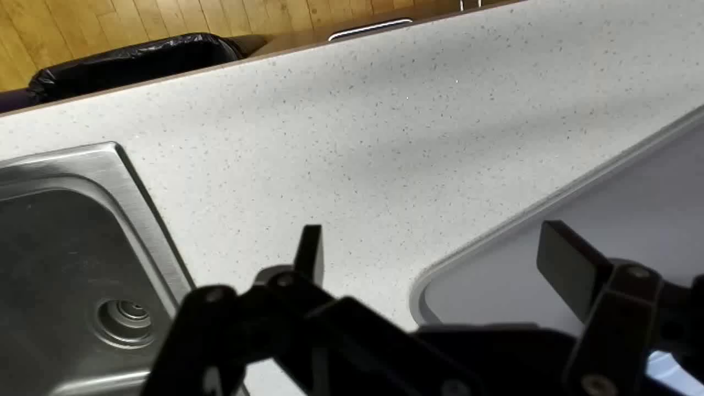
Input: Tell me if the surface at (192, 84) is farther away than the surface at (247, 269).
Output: No
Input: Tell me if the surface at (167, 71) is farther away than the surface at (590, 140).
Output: Yes
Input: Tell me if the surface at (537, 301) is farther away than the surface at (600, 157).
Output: Yes
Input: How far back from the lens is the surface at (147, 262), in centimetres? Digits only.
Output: 45.2
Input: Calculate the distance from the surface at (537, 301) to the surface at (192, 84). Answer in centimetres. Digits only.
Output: 44.8
